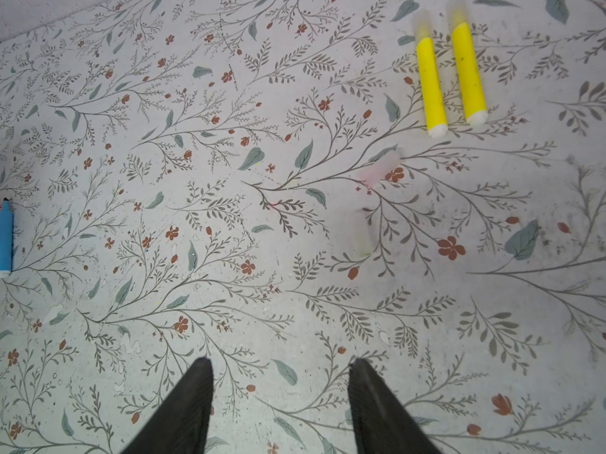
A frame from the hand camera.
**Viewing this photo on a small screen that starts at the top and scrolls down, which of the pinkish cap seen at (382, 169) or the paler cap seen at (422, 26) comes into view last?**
the pinkish cap

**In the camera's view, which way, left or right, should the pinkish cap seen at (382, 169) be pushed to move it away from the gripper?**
right

